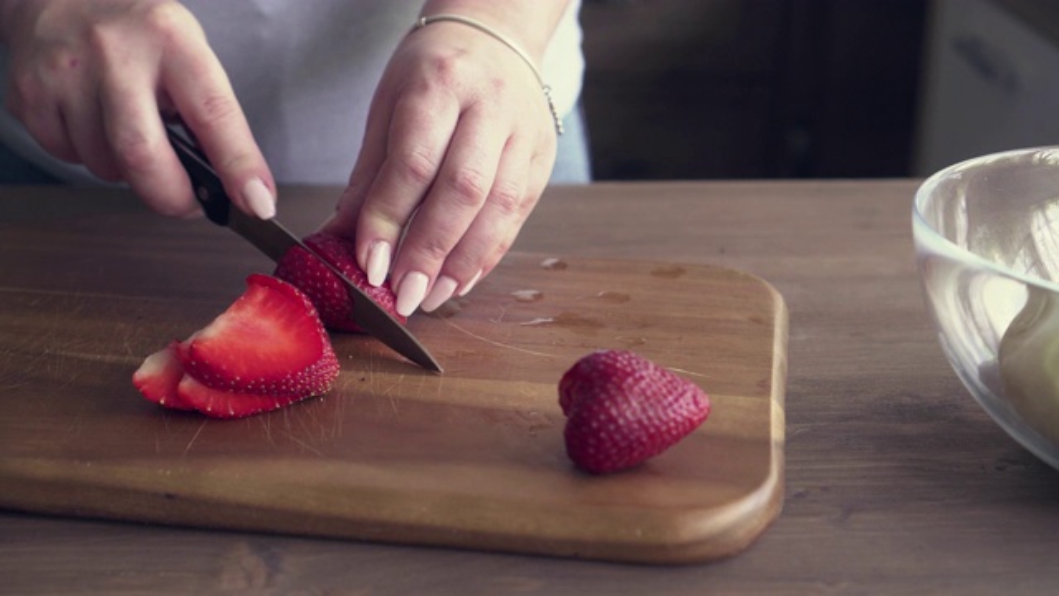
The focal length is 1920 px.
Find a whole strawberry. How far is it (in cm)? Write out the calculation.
Pixel: (626, 409)
Endpoints: (566, 416), (709, 401)
Apparent span = sqrt((709 - 566)^2 + (416 - 401)^2) = 144 px
Real span ≈ 4.3 cm
Distance = focal length * real span / apparent span = 1920 * 4.3 / 144 = 57.3 cm
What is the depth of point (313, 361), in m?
0.621
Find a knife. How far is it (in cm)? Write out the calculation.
Pixel: (288, 240)
Endpoints: (166, 131), (440, 370)
Apparent span = sqrt((440 - 166)^2 + (370 - 131)^2) = 364 px
Real span ≈ 13.0 cm
Distance = focal length * real span / apparent span = 1920 * 13.0 / 364 = 68.6 cm
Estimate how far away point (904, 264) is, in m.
0.754
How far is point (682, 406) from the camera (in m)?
0.580
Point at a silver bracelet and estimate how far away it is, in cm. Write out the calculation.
Pixel: (505, 42)
Endpoints: (421, 17), (561, 120)
Apparent span = sqrt((561 - 421)^2 + (120 - 17)^2) = 174 px
Real span ≈ 6.4 cm
Distance = focal length * real span / apparent span = 1920 * 6.4 / 174 = 70.6 cm
